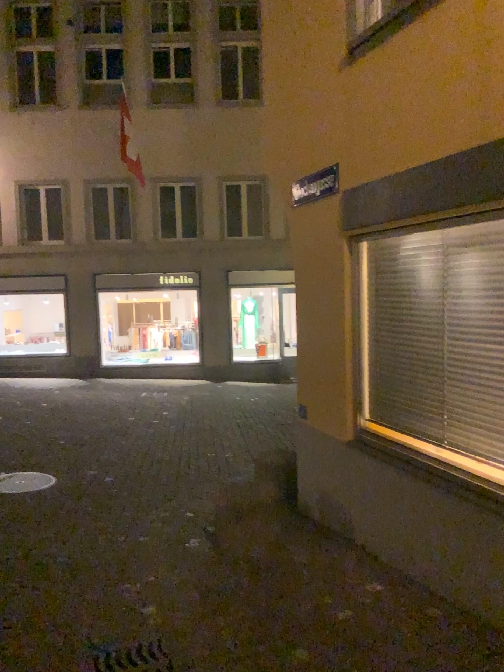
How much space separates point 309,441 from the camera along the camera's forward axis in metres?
4.79

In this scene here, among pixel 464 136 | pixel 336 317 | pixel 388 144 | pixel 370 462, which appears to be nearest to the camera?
pixel 464 136

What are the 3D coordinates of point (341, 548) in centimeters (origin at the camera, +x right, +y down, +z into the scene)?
(65, 159, 404)

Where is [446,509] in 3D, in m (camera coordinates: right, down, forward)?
(1.11, 1.03, 3.18)

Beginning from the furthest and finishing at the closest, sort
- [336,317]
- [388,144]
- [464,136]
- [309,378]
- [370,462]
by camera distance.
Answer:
[309,378], [336,317], [370,462], [388,144], [464,136]

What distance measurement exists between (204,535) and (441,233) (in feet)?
9.39

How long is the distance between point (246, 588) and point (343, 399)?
4.88 feet

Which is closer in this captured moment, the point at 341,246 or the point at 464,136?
the point at 464,136

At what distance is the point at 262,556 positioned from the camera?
12.9ft

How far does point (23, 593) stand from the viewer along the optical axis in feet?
11.6

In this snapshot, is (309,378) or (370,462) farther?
(309,378)

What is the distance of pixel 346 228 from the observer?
4.09 m

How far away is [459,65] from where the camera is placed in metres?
2.94

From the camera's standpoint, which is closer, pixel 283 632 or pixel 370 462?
pixel 283 632

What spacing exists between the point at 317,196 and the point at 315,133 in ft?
1.62

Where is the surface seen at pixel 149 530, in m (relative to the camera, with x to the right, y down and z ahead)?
(-0.83, 1.65, 4.57)

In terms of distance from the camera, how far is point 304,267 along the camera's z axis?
475 centimetres

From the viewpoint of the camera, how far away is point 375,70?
11.9ft

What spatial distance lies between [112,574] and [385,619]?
6.03 feet

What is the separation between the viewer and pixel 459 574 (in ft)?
10.2

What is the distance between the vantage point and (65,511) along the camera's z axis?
4977 millimetres

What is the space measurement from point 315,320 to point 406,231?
1427mm

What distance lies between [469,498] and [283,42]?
13.4 feet
